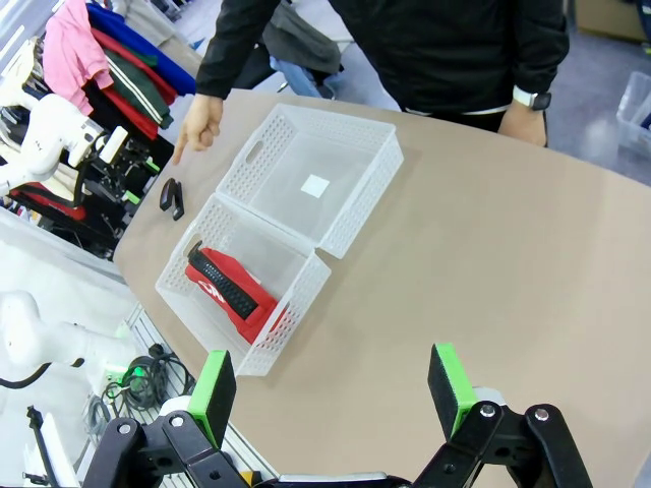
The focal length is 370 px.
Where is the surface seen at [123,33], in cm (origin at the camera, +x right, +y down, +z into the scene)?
(-101.9, -110.4, 143.0)

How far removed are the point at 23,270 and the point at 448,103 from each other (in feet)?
6.47

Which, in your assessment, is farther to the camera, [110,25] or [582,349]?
[110,25]

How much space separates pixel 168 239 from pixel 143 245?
10.9cm

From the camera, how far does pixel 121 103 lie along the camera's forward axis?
5.051ft

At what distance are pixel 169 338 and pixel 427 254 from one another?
51.9 cm

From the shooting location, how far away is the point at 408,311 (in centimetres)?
47.0

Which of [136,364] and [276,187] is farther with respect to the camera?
[136,364]

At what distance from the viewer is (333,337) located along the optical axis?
509 mm

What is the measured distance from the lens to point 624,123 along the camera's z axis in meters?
1.12

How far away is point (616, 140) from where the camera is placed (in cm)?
117.8

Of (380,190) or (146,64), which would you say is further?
(146,64)

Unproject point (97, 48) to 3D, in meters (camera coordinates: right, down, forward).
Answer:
(-1.067, -0.951, 1.299)

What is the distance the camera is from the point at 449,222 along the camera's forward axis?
48.9cm

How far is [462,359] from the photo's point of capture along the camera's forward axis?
1.340ft

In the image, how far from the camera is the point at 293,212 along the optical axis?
0.64 m

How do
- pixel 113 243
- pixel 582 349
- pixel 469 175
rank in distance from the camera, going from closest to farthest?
pixel 582 349 → pixel 469 175 → pixel 113 243

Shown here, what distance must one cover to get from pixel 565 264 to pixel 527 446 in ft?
1.27

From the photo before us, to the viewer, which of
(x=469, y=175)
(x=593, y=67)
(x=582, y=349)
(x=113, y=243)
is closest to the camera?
(x=582, y=349)

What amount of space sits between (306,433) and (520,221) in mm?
405

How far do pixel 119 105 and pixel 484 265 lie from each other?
5.938ft

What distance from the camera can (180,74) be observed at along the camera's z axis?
1.70 m

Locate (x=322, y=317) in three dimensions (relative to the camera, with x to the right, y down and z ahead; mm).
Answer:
(-4, 95, 529)
